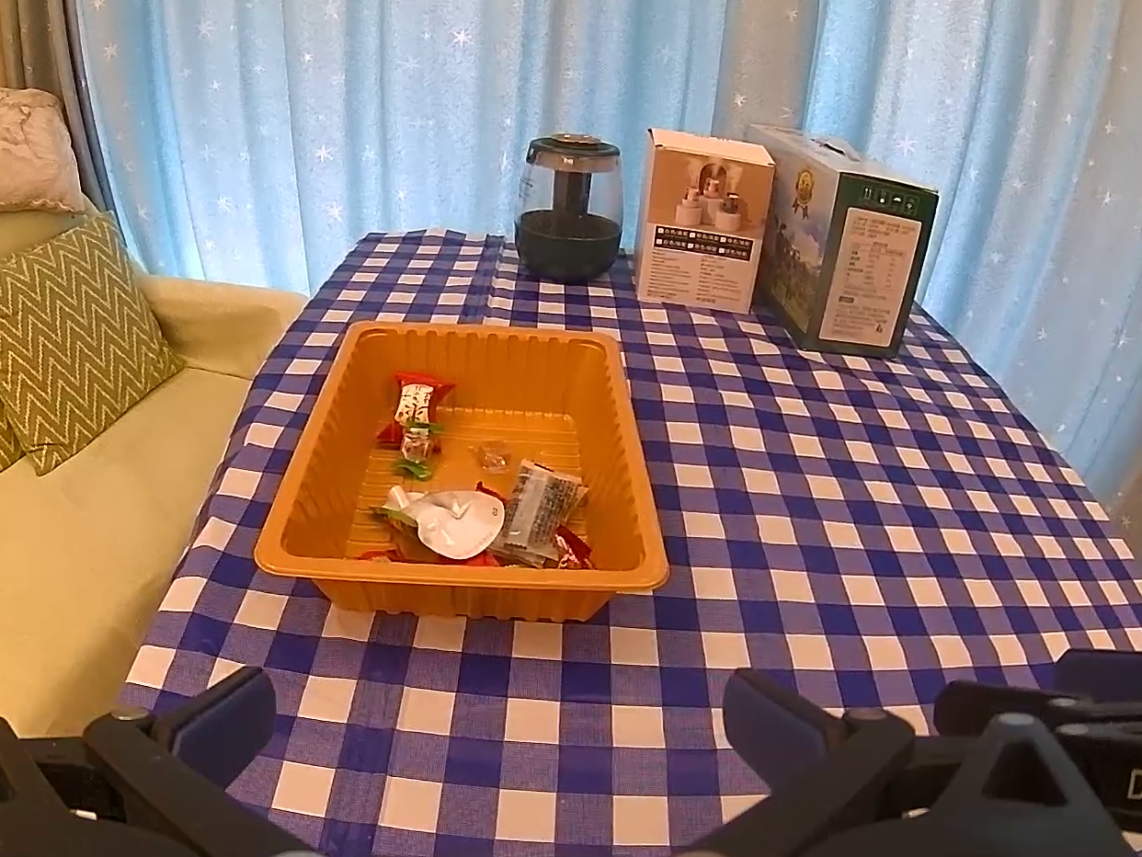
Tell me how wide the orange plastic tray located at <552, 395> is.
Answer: approximately 214 mm
